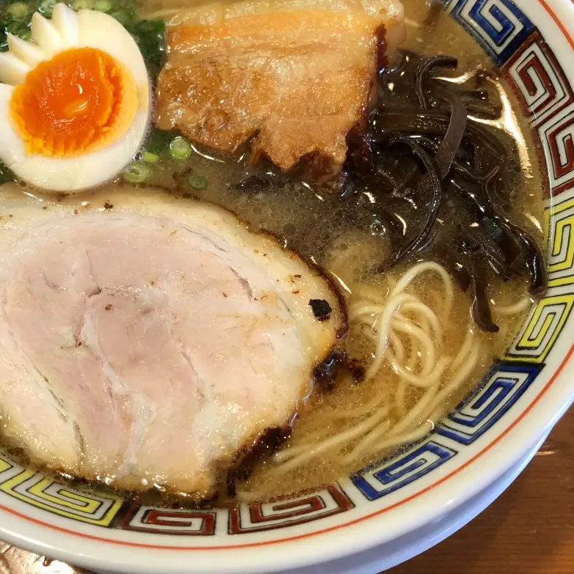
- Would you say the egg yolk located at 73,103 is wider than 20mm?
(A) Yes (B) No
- (A) Yes
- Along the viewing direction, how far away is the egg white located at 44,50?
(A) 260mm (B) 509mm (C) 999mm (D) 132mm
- (A) 260mm
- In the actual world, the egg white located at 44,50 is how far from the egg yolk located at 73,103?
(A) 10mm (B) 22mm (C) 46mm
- (B) 22mm
